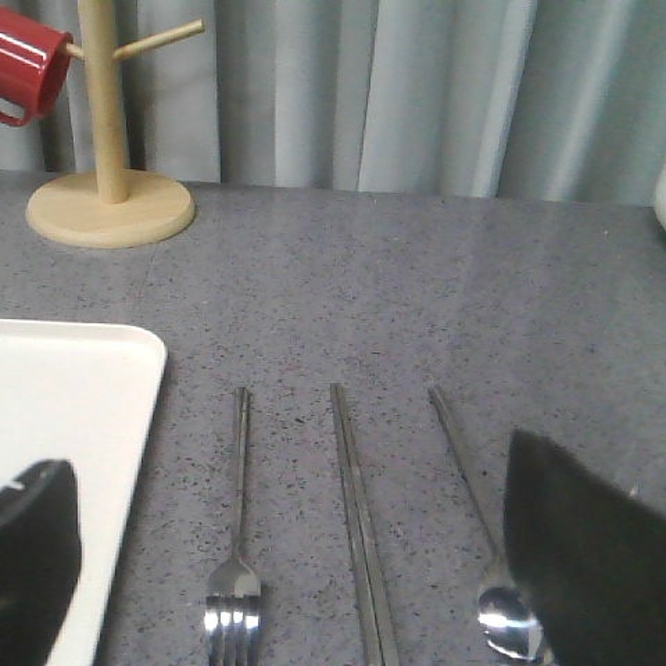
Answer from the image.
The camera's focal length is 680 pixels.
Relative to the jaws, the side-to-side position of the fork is 3 centimetres to the left.
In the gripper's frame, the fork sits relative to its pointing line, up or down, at 16 centimetres down.
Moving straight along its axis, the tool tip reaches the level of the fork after 13 centimetres.
